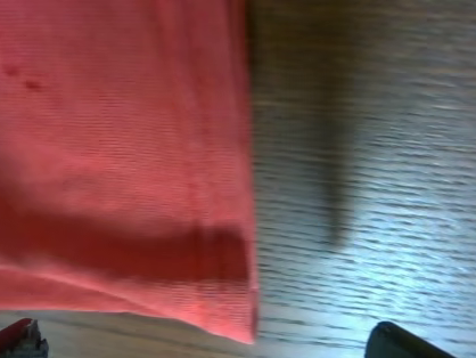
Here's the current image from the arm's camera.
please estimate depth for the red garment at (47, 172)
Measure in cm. 10.7
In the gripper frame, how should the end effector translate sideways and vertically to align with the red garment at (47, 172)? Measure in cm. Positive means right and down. (-4.6, -3.5)
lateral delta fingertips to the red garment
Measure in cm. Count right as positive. -4.6
